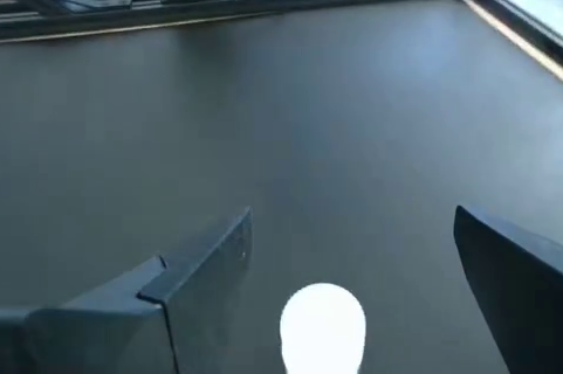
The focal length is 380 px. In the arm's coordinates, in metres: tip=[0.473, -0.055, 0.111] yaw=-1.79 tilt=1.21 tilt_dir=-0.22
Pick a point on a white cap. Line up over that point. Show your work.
White cap: at (322, 321)
Where the gripper would land: (355, 314)
Offset right in the image: about -0.012 m
Offset up in the image: about -0.003 m
Image right, in the arm's axes = (cos(yaw), sin(yaw)) = (cos(-1.79), sin(-1.79)) = (-0.217, -0.976)
Image up, in the arm's axes = (-sin(yaw), cos(yaw)) = (0.976, -0.217)
Move = offset right * image right + offset up * image up = -0.012 * (-0.217, -0.976) + (-0.003) * (0.976, -0.217) = (0.000, 0.012) m
New position = tip + move = (0.473, -0.055) + (0.000, 0.012) = (0.473, -0.043) m
Length of the move = sqrt(0.000^2 + 0.012^2) = 0.012 m
Lined up to begin with (within 0.02 m)? 0.012 < 0.02, so yes
